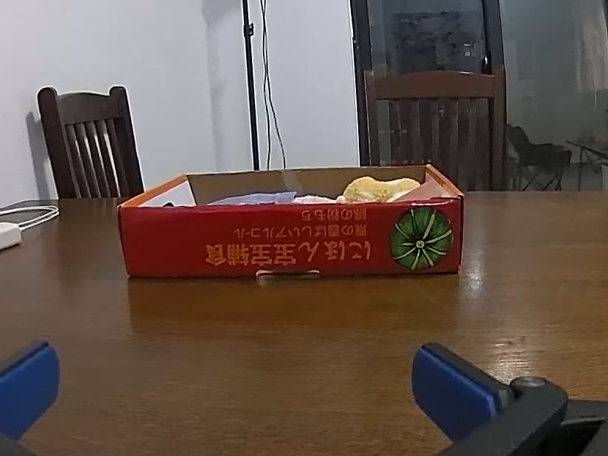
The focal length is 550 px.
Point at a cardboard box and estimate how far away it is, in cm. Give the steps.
Pixel: (172, 227)
Edge pixels: (119, 225), (462, 218)
Apparent span = √((462 − 119)² + (225 − 218)²) = 343 px
Real span ≈ 32.2 cm
Depth = focal length × real span ÷ apparent span = 550 × 32.2 ÷ 343 = 51.6 cm
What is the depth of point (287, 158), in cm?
221.4
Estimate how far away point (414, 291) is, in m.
0.44
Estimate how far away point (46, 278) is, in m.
0.55
